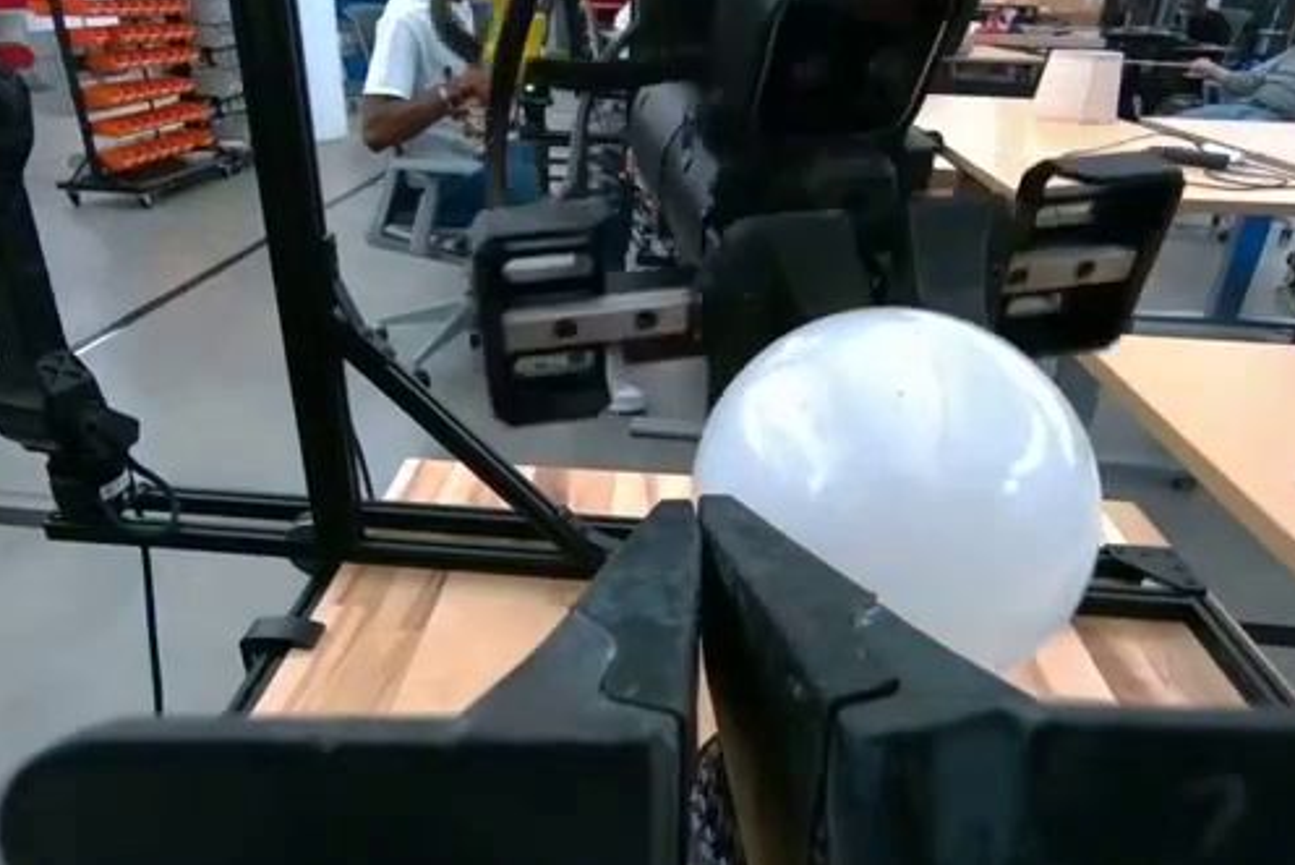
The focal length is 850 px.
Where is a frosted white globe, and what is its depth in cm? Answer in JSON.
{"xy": [894, 437], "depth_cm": 13.7}
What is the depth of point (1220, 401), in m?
0.905
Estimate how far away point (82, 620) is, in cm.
167.0
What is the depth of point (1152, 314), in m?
2.903
